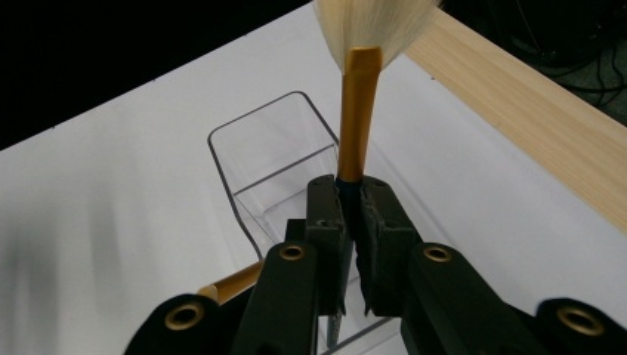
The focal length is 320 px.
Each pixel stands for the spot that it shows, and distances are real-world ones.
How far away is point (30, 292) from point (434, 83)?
0.395m

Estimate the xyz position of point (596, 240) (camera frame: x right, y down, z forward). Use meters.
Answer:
(0.186, 0.041, 0.209)

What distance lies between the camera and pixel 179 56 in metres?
0.413

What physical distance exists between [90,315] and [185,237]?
0.288 feet

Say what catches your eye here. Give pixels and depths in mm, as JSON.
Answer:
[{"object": "brush", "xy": [360, 111], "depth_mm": 83}]

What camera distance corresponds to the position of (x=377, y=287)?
7.7 cm

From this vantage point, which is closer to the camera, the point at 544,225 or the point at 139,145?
the point at 544,225

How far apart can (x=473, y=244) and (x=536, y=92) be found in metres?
0.184

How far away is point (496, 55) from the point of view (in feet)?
1.111

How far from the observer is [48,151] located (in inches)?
13.65

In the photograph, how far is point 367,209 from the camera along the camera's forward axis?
0.284 ft

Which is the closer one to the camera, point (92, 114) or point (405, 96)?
point (405, 96)

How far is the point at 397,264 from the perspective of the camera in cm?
7.5

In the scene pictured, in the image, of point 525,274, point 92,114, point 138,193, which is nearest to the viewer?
point 525,274

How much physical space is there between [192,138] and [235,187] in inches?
5.93

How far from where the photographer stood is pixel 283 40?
0.376 meters

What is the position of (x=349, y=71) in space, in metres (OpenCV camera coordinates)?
(0.009, -0.025, 0.077)

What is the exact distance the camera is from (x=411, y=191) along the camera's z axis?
251 millimetres
